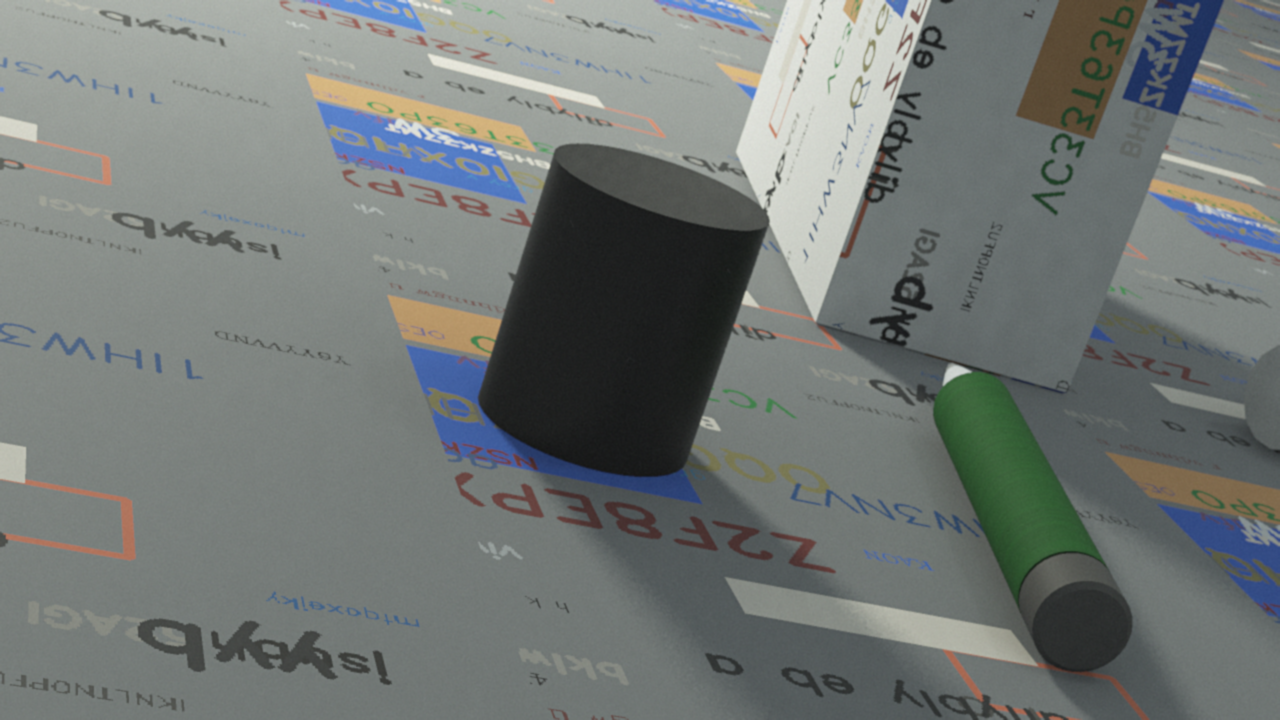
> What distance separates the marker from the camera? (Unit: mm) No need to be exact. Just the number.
380
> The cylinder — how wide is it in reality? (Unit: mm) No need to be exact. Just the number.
38
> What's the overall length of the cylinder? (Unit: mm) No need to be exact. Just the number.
57
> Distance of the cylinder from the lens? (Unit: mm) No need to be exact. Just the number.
370
